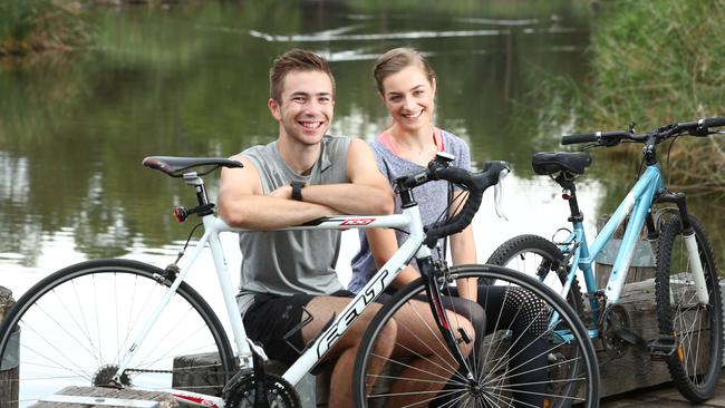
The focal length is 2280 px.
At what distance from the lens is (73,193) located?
1661 cm

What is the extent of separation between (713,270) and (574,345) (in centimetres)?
166

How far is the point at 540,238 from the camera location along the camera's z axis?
6929mm

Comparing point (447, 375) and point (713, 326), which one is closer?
point (447, 375)

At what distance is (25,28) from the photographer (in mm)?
35733

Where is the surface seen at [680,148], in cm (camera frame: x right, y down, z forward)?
(238, -41, 1707)

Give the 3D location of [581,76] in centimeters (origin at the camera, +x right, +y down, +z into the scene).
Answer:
(297, -173, 3092)

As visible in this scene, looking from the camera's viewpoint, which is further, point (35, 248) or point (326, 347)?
point (35, 248)

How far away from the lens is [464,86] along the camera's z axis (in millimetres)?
30295

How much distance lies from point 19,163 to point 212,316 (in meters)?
13.2

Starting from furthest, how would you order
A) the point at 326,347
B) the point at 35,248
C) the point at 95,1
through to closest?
1. the point at 95,1
2. the point at 35,248
3. the point at 326,347

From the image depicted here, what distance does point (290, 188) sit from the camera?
608 cm

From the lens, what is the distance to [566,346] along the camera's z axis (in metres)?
6.61

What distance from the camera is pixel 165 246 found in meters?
13.6

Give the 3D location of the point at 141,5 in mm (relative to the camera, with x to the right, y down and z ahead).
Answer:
(-5976, -5374, 61651)

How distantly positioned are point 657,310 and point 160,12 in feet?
165

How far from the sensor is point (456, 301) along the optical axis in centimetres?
625

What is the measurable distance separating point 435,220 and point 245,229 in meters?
1.03

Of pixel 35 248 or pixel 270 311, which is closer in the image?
pixel 270 311

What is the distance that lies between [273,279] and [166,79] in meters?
24.4

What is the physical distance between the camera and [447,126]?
76.3 ft

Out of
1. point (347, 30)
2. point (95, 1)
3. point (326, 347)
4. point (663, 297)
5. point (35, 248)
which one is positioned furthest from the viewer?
point (95, 1)

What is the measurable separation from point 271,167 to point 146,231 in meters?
8.14
